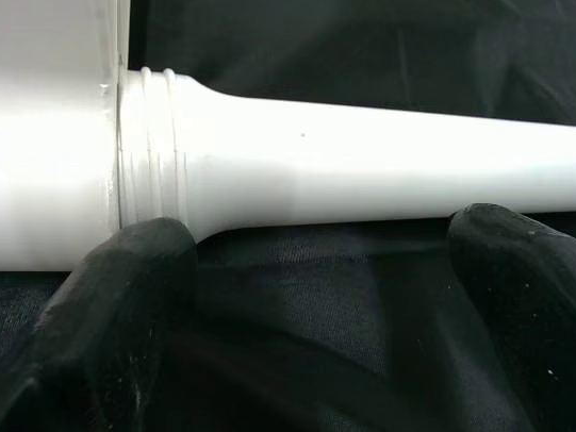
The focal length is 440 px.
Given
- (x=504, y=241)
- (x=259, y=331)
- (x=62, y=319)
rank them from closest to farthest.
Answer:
(x=62, y=319)
(x=504, y=241)
(x=259, y=331)

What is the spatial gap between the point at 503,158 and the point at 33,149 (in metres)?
0.118

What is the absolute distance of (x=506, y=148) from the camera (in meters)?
0.124

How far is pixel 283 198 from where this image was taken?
0.342 ft

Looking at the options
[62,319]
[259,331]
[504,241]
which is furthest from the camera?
[259,331]

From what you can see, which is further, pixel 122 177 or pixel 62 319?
pixel 122 177

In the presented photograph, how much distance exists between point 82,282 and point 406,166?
0.080 m

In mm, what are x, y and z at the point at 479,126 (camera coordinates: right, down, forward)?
(56, -26, 125)

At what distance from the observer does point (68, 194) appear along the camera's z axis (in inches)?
3.26

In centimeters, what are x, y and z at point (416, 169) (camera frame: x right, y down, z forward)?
(3.4, -1.2, 11.2)

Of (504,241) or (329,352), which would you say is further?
(329,352)

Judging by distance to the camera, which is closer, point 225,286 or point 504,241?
point 504,241

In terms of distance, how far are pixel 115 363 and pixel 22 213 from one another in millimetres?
40

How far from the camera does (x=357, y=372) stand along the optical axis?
112mm

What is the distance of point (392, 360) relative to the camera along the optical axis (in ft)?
0.381

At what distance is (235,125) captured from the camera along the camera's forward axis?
0.329ft

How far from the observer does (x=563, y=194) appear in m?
0.141

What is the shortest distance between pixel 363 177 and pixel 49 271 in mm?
76

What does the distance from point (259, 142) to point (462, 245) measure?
0.051 m

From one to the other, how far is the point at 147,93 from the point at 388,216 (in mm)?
68

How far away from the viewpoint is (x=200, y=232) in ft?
0.320

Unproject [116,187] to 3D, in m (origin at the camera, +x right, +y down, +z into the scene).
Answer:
(-0.034, -0.006, 0.085)

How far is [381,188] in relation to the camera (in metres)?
0.110
